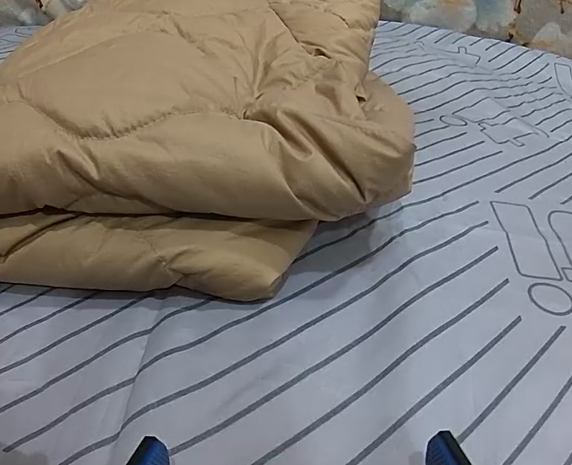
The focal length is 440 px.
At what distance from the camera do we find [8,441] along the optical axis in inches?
4.90

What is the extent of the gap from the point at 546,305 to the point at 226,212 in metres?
0.157

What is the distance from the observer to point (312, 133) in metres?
0.171

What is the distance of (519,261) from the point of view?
0.710 ft

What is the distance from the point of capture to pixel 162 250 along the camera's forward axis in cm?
17.3

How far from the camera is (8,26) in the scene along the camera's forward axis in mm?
642

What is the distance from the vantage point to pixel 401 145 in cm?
16.2

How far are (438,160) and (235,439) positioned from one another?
10.03 inches

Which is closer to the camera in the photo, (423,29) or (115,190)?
(115,190)

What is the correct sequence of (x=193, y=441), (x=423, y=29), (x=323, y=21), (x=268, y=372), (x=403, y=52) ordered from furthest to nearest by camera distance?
(x=423, y=29) > (x=403, y=52) > (x=323, y=21) > (x=268, y=372) > (x=193, y=441)

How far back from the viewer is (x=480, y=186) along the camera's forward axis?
0.284 m

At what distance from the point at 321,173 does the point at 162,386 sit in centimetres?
9.8

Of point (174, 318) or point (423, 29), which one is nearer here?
point (174, 318)

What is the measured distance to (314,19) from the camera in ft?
0.853

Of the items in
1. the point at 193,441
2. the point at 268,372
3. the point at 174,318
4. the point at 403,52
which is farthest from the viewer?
the point at 403,52

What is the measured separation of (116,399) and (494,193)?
10.22 inches

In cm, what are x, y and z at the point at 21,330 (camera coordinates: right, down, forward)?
(-12.0, 3.9, 17.1)

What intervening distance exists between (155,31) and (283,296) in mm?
159

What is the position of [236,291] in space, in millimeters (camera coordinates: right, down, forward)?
(-21, 24, 181)

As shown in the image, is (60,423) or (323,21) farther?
(323,21)

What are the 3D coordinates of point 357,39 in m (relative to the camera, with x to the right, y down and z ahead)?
(0.043, -0.123, 0.258)

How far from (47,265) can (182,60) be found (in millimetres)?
111

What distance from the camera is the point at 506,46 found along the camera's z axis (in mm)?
582
